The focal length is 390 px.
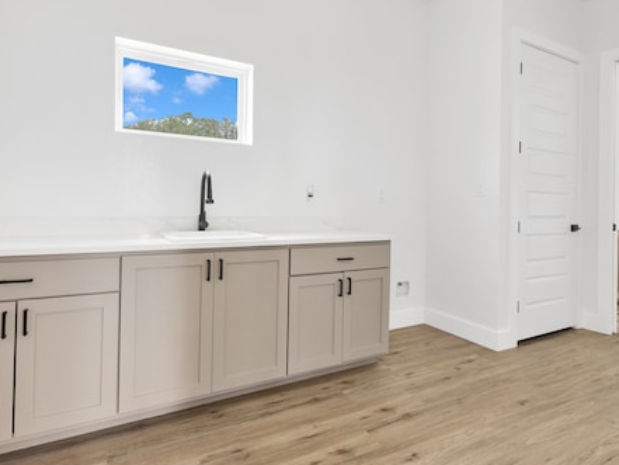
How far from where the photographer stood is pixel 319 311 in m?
2.39

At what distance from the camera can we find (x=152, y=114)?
2.52m

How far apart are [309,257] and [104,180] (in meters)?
1.27

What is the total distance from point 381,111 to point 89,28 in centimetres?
216

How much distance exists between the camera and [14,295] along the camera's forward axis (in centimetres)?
165

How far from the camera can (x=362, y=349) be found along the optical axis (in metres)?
2.55

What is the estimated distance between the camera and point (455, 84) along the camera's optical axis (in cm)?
327

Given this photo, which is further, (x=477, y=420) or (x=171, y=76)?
(x=171, y=76)

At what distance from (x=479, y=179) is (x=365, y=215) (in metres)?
0.95

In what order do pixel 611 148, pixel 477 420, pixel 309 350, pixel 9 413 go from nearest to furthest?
pixel 9 413 < pixel 477 420 < pixel 309 350 < pixel 611 148

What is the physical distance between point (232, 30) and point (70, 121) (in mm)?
1173

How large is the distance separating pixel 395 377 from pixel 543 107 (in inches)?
98.1

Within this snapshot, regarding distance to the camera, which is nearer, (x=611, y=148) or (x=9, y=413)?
(x=9, y=413)

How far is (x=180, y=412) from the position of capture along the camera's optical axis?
6.86ft

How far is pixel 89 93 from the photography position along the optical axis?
7.23ft

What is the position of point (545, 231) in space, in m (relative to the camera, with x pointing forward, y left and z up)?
(3.23, -1.97, 0.02)

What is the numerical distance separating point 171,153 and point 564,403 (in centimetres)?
269

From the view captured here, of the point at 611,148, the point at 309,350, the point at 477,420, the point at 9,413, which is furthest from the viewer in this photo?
the point at 611,148

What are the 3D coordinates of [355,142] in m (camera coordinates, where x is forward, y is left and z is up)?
(3.16, -0.38, 0.74)

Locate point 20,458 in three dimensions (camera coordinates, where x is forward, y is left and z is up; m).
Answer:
(1.71, 1.21, -0.94)

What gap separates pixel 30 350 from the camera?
5.51 ft

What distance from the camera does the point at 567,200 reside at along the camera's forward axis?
133 inches

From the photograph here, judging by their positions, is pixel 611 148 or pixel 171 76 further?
pixel 611 148
